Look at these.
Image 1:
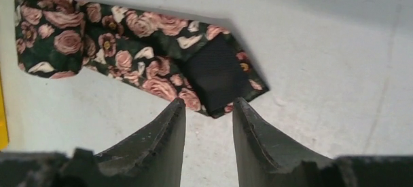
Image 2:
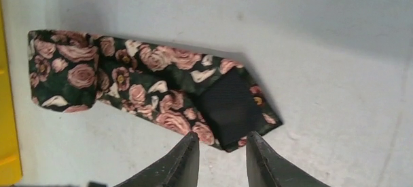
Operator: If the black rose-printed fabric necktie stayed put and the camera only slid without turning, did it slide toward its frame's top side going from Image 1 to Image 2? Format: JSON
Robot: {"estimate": "yes"}
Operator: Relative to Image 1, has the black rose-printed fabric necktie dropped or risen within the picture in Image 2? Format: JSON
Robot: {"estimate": "dropped"}
